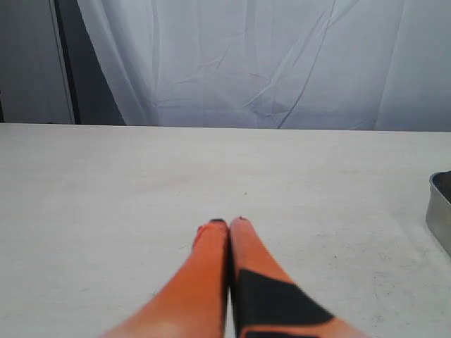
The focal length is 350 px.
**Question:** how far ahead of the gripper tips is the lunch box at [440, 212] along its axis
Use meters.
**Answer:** 0.257 meters.

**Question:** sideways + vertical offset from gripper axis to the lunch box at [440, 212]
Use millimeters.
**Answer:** 249 millimeters to the right / 136 millimeters down.

